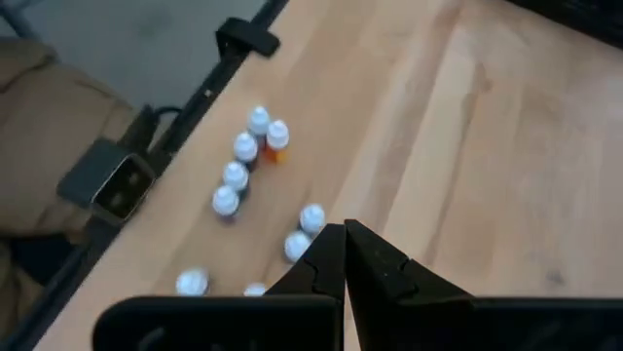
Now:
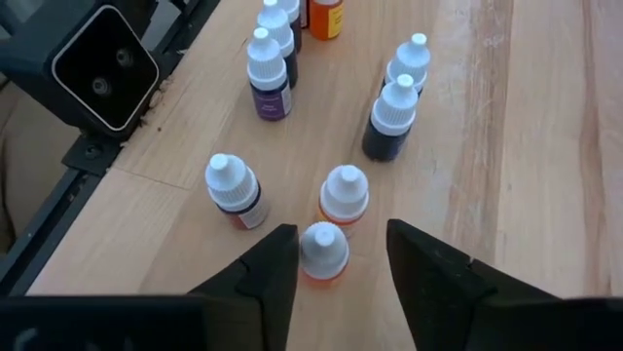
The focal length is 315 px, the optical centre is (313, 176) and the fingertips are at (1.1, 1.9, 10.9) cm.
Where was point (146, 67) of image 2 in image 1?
[146, 178]
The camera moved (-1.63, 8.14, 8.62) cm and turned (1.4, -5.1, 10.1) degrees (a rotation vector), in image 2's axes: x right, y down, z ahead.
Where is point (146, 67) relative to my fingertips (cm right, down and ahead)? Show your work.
Same point in image 1: (146, 178)
Lens distortion: small
Corrected for the turn = (146, 178) rotated by (-1.4, 5.1, -10.1) degrees = (183, 211)
Parallax in y = 211 - 67 = 144 px
Pixels from centre = 211 - 176 = 35 px
Depth = (focal length * move down - pixels from centre * move ahead) / parallax = (315 * 8.14 - 35 * 8.62) / 144 = (2564.1 - 301.7) / 144 = 2262.4 / 144 = 15.7 cm
Right of the camera = (x - centre x) * depth / focal length = (146 - 313) * 15.7 / 315 = -8.3 cm
Down from the camera = (y - centre y) * depth / focal length = (67 - 176) * 15.7 / 315 = -5.4 cm
From the fingertips = (right, down, depth) - fingertips = (-8.3, -5.4, 15.7) - (1.1, 1.9, 10.9) = (-9.4, -7.3, 4.8) cm
Between the fingers? no
